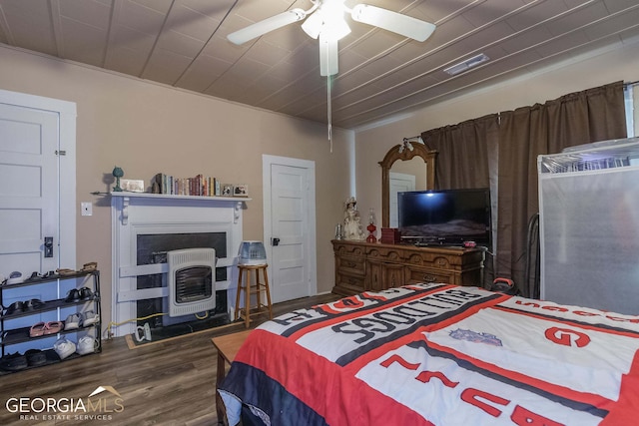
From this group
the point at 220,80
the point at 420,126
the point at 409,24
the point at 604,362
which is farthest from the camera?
the point at 420,126

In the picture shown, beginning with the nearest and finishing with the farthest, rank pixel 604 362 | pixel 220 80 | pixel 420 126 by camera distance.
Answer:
1. pixel 604 362
2. pixel 220 80
3. pixel 420 126

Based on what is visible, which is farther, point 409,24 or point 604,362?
point 409,24

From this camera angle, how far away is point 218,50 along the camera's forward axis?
2.52 metres

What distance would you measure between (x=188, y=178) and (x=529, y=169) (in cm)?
357

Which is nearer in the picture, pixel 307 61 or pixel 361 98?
pixel 307 61

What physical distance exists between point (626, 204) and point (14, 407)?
167 inches

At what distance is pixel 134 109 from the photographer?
10.0 ft

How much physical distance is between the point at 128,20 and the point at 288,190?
2512 mm

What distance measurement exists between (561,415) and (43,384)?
3019 mm

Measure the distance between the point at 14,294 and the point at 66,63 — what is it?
6.81ft

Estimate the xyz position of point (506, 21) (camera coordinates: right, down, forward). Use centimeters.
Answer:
(135, -138, 215)

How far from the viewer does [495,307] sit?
1.60 metres

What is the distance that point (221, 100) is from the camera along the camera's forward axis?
3.59 metres

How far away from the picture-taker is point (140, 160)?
122 inches

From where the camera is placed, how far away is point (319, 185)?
455 cm

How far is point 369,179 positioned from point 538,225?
238 centimetres

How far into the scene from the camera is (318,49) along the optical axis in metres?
2.48

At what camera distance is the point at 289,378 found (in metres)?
1.11

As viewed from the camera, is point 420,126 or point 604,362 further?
point 420,126

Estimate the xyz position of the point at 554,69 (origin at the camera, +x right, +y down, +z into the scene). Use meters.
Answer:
(2.22, -1.36, 2.82)

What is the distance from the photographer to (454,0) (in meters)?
1.94

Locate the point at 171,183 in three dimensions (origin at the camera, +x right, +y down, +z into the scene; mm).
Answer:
(-1568, -317, 3152)
